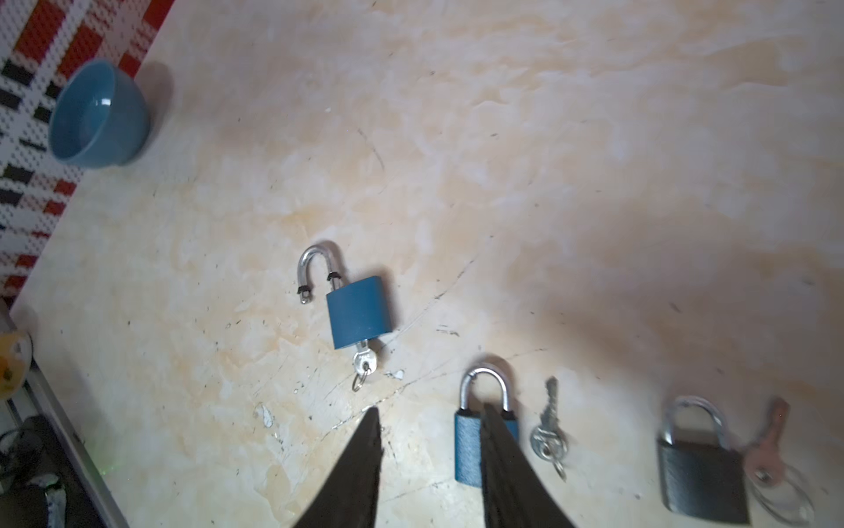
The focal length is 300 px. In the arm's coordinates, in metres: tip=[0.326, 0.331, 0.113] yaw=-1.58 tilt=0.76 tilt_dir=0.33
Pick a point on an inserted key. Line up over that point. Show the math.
Inserted key: at (364, 364)
Spot straight below the gripper: (472, 382)
Offset right in the image ≈ -0.076 m
Offset up in the image ≈ 0.008 m
Image right, in the arm's axes = (cos(yaw), sin(yaw)) = (cos(-1.58), sin(-1.58)) = (-0.009, -1.000)
Image up, in the arm's axes = (-sin(yaw), cos(yaw)) = (1.000, -0.009)
Move = offset right · image right + offset up · image up = -0.076 · (-0.009, -1.000) + 0.008 · (1.000, -0.009) = (0.009, 0.076) m
New position = tip + move = (0.326, 0.331) + (0.009, 0.076) = (0.335, 0.407) m
Distance to move = √(0.009² + 0.076²) = 0.077 m
Lined up before moving (within 0.02 m)? 0.077 ≥ 0.02, so no
